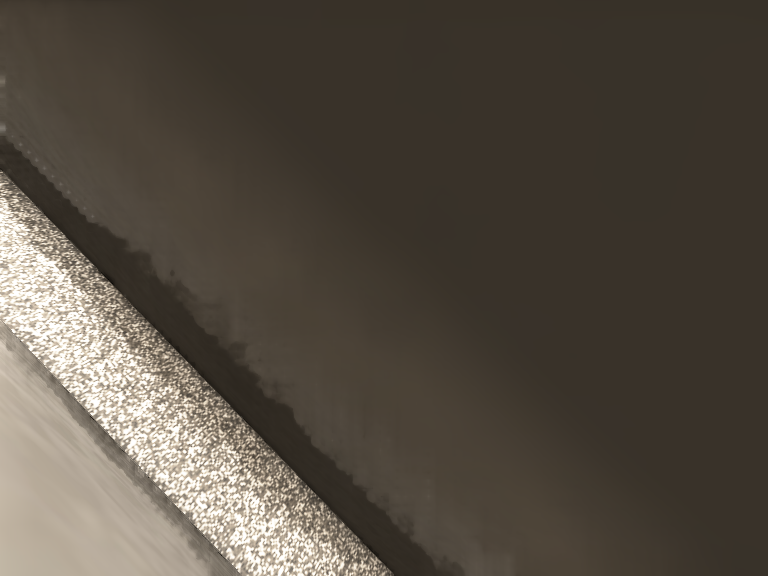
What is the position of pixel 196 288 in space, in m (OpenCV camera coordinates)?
(-0.258, 0.001, 0.387)

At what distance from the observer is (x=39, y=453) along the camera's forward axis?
0.475 ft

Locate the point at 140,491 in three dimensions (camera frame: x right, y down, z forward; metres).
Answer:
(-0.277, 0.232, 0.320)

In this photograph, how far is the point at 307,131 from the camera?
166 mm

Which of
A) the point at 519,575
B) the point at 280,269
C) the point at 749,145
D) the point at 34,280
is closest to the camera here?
the point at 749,145

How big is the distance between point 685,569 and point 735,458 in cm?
11.6

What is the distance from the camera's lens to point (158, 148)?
0.26 m

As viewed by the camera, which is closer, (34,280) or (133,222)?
(133,222)

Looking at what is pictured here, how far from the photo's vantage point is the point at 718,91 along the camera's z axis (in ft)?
0.27

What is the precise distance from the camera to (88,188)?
0.41 meters

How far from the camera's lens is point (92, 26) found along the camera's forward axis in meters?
0.22

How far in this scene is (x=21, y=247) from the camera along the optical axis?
60.8cm

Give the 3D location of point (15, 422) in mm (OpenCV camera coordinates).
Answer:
(-199, 73, 152)

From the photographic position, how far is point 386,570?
0.61m

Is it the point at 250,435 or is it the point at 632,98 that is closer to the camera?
the point at 632,98

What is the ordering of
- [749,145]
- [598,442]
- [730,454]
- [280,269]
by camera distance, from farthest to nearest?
[280,269], [598,442], [730,454], [749,145]

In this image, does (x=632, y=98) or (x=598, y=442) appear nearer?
(x=632, y=98)

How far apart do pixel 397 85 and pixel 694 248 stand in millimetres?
135

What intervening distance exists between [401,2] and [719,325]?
179 millimetres

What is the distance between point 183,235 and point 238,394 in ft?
1.18

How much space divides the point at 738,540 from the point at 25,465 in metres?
0.35

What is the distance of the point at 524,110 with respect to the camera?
0.11 metres

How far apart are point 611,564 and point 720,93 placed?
0.31m
